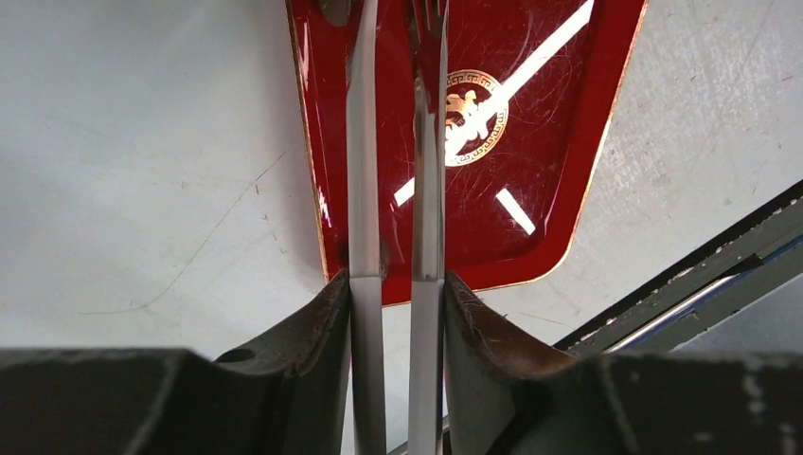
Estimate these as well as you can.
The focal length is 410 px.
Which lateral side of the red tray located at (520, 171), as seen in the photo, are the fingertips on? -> left
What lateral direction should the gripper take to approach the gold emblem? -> right
